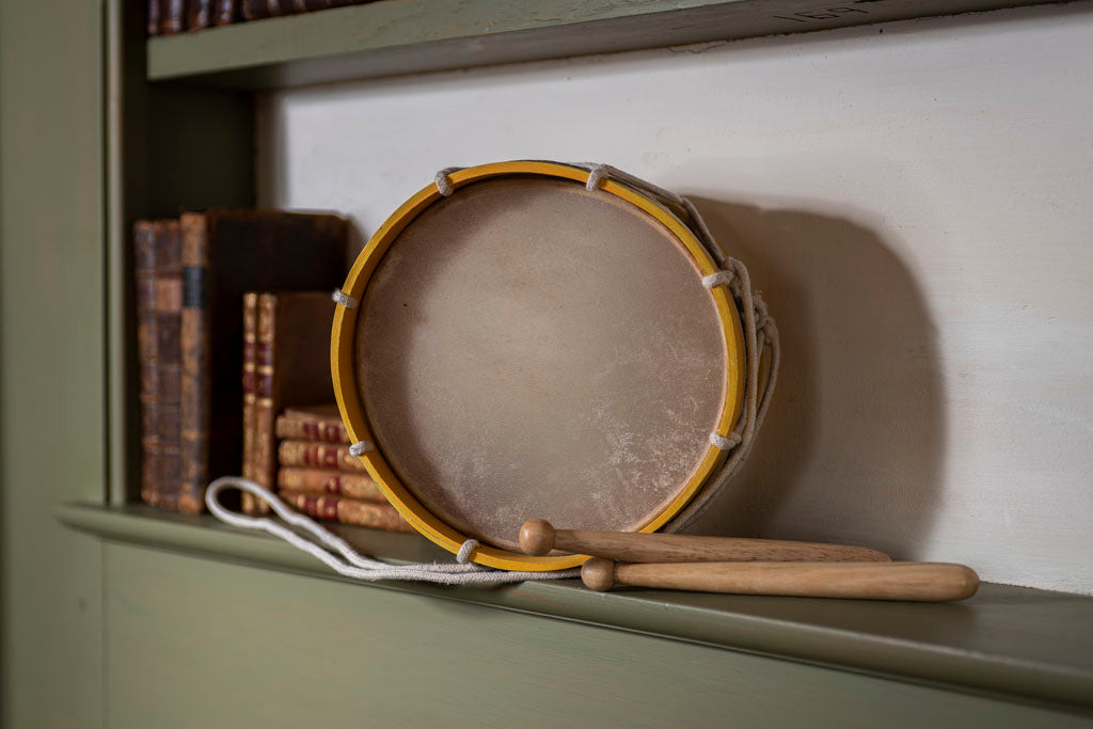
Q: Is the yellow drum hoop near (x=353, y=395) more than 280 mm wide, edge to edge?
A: No
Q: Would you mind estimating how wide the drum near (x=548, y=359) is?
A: About 212 mm
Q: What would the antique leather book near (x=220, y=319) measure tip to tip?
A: About 187 mm
